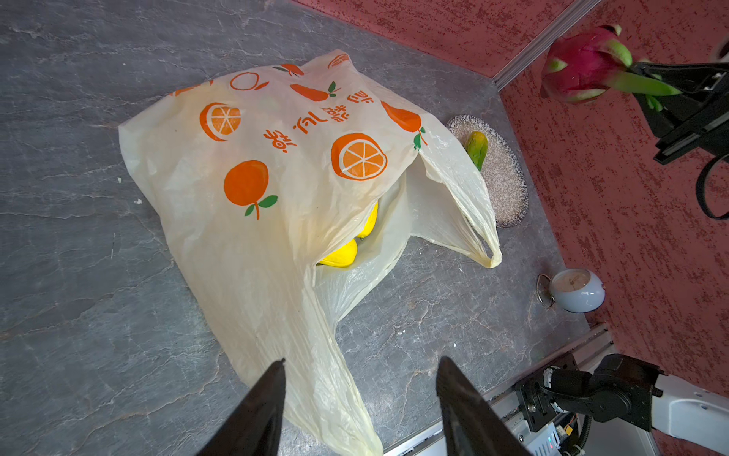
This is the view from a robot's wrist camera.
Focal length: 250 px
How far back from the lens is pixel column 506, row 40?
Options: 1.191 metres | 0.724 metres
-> 0.724 metres
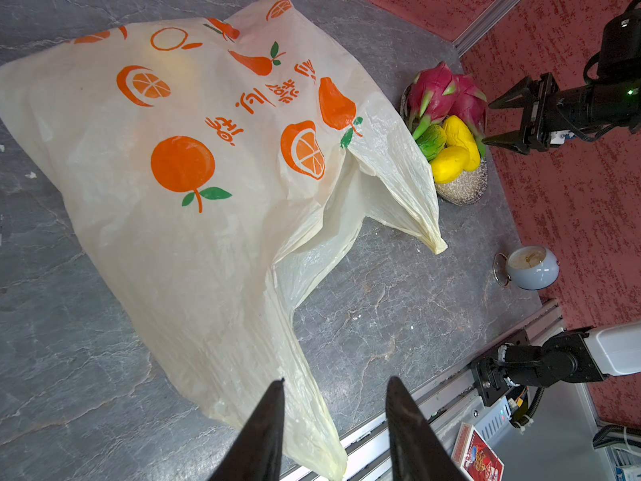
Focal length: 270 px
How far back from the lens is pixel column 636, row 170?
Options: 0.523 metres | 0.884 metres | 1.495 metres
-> 0.523 metres
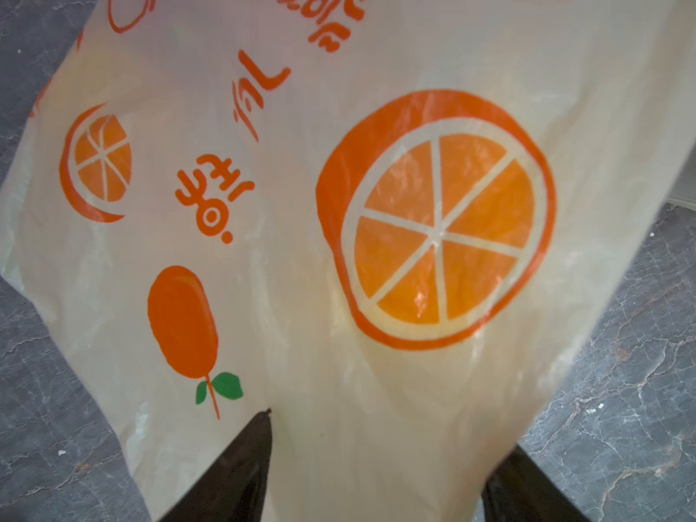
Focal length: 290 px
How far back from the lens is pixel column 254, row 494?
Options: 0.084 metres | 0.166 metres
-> 0.084 metres
